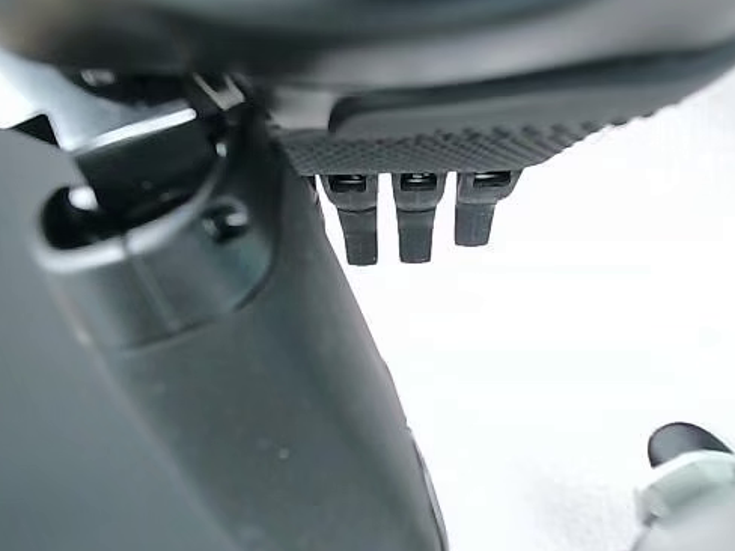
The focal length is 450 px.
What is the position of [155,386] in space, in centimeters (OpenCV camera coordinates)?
(-2.7, 1.4, 5.6)

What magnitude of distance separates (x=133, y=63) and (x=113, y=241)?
0.02 m

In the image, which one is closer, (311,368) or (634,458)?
(311,368)

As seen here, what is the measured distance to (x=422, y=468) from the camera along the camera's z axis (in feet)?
0.27

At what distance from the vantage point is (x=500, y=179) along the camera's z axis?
4.95 inches

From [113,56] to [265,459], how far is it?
0.173ft

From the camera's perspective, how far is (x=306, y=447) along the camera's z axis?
0.07 m

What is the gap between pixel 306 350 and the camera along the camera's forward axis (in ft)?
0.20

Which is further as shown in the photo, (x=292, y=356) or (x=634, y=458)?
(x=634, y=458)

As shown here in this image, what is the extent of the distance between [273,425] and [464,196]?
0.343 ft

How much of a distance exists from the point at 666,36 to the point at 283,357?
0.06 meters

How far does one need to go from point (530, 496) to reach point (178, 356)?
523 millimetres

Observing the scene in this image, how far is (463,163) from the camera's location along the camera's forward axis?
0.278 ft

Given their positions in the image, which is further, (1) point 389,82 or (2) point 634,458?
(2) point 634,458

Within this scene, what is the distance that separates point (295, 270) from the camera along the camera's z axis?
0.06 metres

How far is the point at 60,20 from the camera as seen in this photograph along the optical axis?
0.04m

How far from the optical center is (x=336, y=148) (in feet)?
0.24

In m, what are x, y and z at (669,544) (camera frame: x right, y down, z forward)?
(0.132, 0.118, 0.192)

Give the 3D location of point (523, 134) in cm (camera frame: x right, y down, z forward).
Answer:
(2.3, -2.1, 6.9)

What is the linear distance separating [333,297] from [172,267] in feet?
0.07

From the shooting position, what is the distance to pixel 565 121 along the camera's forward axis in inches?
2.51
